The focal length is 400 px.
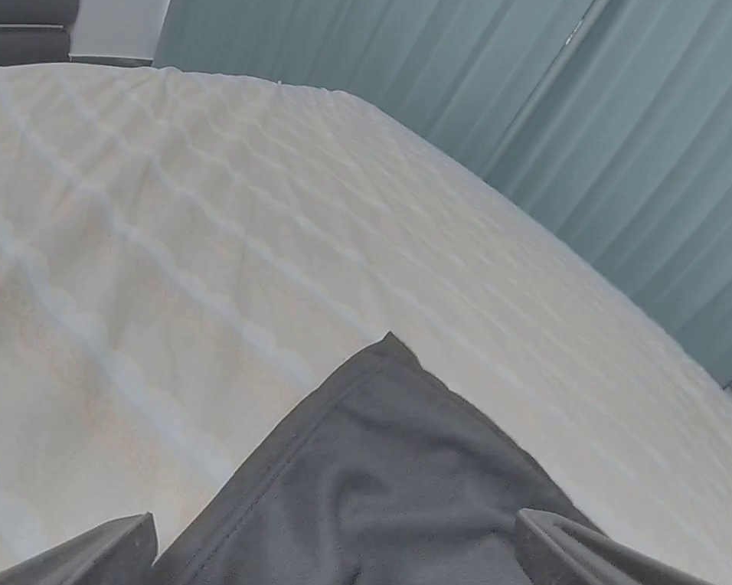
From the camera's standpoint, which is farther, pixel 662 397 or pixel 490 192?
pixel 490 192

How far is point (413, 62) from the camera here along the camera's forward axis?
1.323 meters

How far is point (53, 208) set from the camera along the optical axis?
215 millimetres

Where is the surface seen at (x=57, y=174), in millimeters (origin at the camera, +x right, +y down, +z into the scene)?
(-228, -94, 242)

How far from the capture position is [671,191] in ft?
3.676

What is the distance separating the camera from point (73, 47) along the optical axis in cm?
135.5

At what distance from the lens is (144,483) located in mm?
132

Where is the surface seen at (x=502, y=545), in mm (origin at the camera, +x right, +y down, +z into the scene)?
(76, 134, 185)

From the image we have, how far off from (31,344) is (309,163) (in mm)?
405

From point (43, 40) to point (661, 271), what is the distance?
2.551m

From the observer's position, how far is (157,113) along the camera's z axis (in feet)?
1.289

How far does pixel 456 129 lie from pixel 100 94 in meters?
1.209

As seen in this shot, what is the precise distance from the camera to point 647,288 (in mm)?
1250

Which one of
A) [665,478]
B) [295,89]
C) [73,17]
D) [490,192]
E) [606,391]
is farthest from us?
[73,17]

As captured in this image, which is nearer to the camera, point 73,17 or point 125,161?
point 125,161

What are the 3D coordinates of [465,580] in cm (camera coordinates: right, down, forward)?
(5.1, 13.6, 16.0)

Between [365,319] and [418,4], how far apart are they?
55.86 inches

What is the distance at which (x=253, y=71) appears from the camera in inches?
62.85

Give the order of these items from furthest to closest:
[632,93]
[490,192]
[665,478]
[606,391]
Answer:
[632,93], [490,192], [606,391], [665,478]

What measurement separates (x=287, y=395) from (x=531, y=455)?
0.174m

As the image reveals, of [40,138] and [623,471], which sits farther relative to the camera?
[623,471]

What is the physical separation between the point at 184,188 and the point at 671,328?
1.592m

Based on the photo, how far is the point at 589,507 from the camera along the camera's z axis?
0.260 metres
